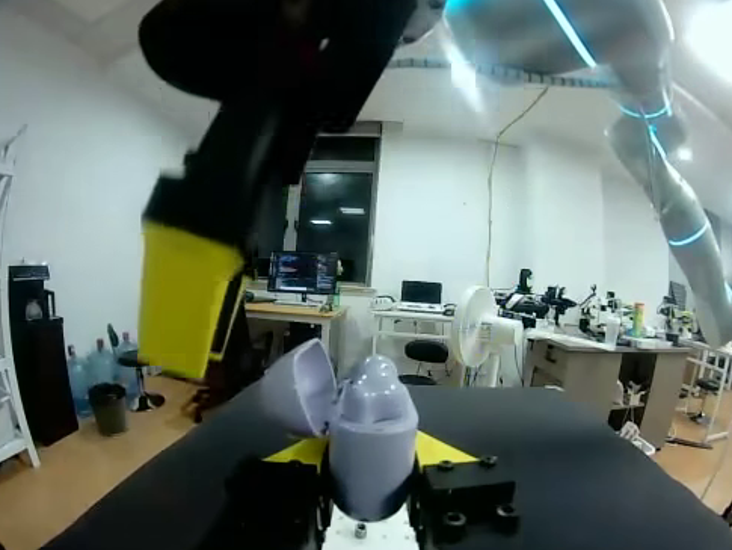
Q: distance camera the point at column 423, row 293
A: 2.68 m.
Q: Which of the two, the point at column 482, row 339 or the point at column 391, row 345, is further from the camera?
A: The point at column 391, row 345.
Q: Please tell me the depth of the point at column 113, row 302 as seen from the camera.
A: 1.88 m.
